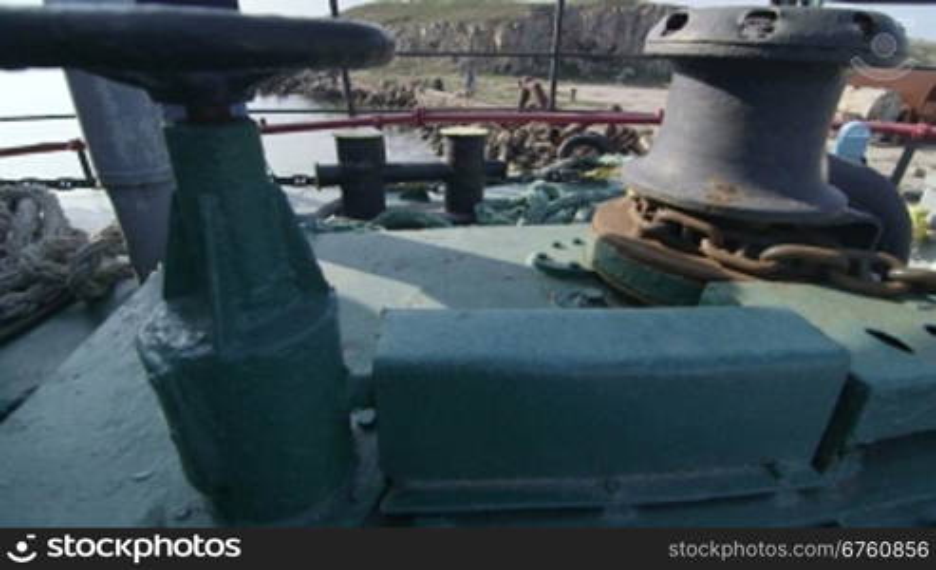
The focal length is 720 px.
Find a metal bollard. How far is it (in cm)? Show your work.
Pixel: (376, 171)
Opposite edges: (316, 175), (505, 170)
Size in pixels = √((505 − 316)² + (175 − 170)²) = 189 px
True size ≈ 68.7 cm
Depth = focal length × true size ÷ size in pixels = 720 × 68.7 ÷ 189 = 261.7 cm
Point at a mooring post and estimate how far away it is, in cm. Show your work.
Pixel: (466, 171)
Opposite edges: (462, 221), (468, 128)
Size in pixels = √((468 − 462)² + (221 − 128)²) = 93 px
True size ≈ 35.2 cm
Depth = focal length × true size ÷ size in pixels = 720 × 35.2 ÷ 93 = 272.5 cm
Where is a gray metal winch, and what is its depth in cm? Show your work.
Pixel: (758, 109)
Opposite edges: (674, 206), (847, 10)
Size in pixels = √((847 − 674)² + (206 − 10)²) = 261 px
True size ≈ 54.0 cm
Depth = focal length × true size ÷ size in pixels = 720 × 54.0 ÷ 261 = 149.0 cm
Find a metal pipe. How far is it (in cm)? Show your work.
Pixel: (475, 116)
Opposite edges: (262, 128), (661, 116)
Size in pixels = √((661 − 262)² + (128 − 116)²) = 399 px
True size ≈ 178.5 cm
Depth = focal length × true size ÷ size in pixels = 720 × 178.5 ÷ 399 = 322.1 cm
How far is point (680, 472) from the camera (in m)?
1.329
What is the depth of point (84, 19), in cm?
96.8
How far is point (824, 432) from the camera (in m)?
1.339
